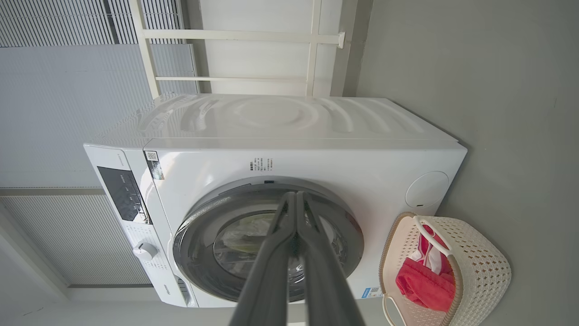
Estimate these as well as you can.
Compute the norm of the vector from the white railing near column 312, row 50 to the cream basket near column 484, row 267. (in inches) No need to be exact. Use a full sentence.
The cream basket near column 484, row 267 lies at a distance from the white railing near column 312, row 50 of about 38 inches.
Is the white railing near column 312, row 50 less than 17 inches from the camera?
no
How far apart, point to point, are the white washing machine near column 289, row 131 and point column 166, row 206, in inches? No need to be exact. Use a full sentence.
The real-world distance between the white washing machine near column 289, row 131 and point column 166, row 206 is approximately 12 inches.
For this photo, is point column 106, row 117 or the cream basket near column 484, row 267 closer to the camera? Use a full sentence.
Of point column 106, row 117 and the cream basket near column 484, row 267, the camera is closer to the cream basket near column 484, row 267.
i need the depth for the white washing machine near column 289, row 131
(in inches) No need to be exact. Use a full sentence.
The white washing machine near column 289, row 131 appears at a camera distance of 20 inches.
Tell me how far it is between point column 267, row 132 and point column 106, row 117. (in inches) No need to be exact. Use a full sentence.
The segment joining point column 267, row 132 and point column 106, row 117 has a length of 44 inches.
